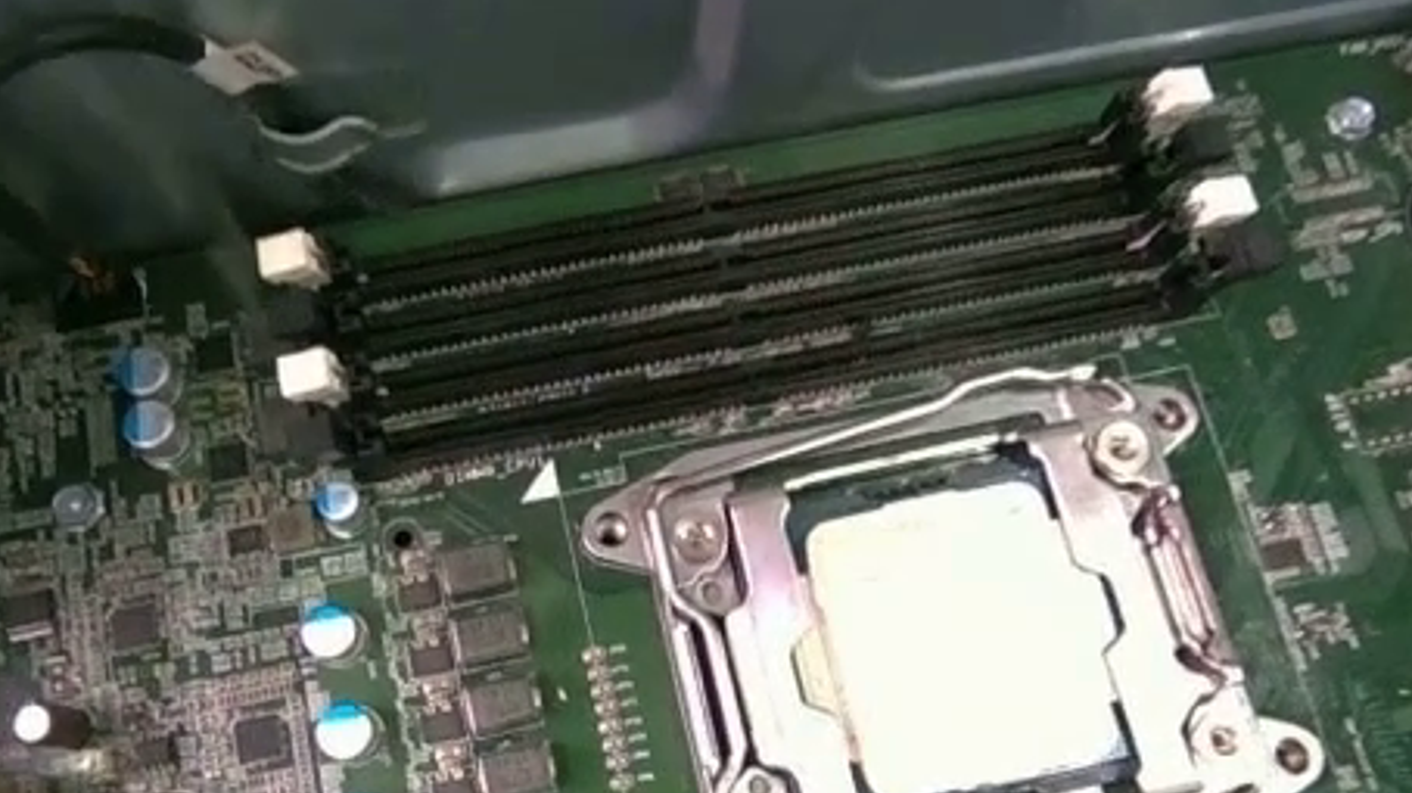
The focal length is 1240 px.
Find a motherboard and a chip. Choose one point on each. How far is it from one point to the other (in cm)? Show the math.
Motherboard: pixel (1049, 508), depth ≈ 19.2 cm
Chip: pixel (489, 635), depth ≈ 18.4 cm
Difference in the image plane ≈ 8.8 cm
Depth difference = 19.2 − 18.4 = 0.8 cm
Total distance = √(difference in the image plane² + depth difference²) = √(8.8² + 0.8²) = 8.8 cm
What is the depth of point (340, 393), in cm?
18.6
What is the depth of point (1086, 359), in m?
0.205
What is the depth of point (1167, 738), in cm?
18.2
